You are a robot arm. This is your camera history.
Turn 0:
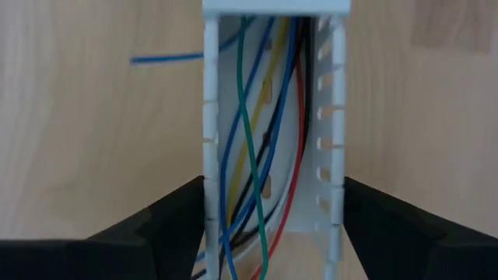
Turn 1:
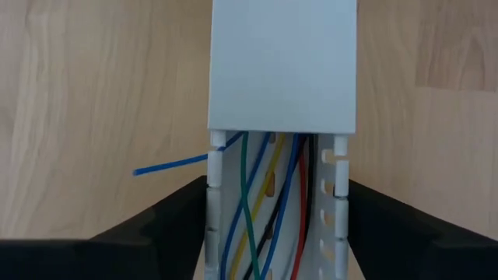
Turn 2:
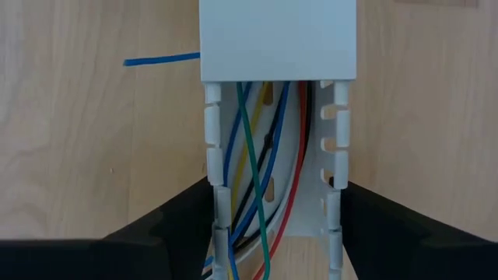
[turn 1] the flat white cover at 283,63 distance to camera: 82 millimetres
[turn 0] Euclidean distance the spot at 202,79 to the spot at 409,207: 108 millimetres
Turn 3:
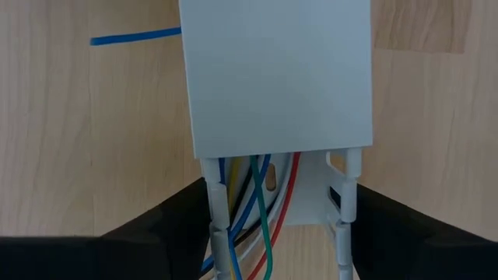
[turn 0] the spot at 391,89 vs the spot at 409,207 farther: the spot at 391,89
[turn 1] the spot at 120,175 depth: 135 millimetres
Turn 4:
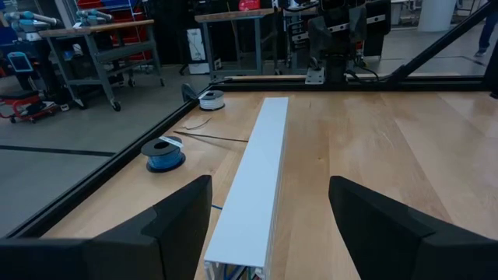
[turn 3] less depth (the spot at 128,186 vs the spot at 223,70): the spot at 223,70
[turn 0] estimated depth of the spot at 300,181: 132 millimetres
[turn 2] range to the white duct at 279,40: 80 millimetres
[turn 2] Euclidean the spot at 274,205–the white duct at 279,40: 80 millimetres
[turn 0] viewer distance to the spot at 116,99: 134 millimetres
